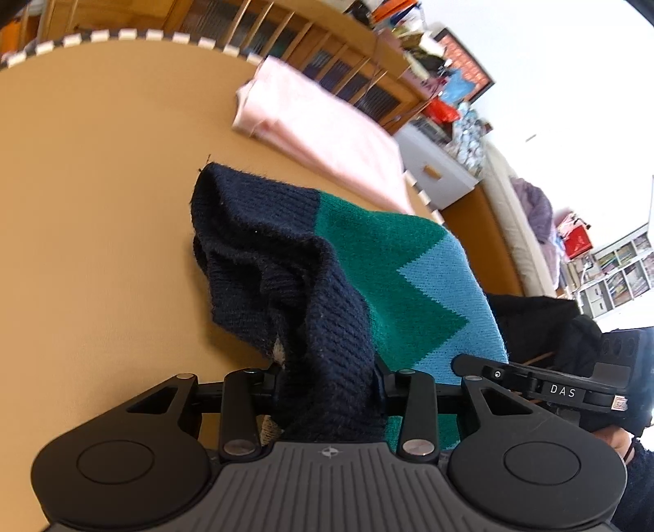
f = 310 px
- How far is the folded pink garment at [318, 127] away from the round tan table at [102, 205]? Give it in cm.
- 27.7cm
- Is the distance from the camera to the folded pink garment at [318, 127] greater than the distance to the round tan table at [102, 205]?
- Yes
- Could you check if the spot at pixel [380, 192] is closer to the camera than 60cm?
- Yes
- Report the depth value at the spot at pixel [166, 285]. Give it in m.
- 0.186m
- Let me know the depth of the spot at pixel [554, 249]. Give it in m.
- 1.301m
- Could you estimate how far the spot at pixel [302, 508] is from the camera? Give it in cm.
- 4.3cm
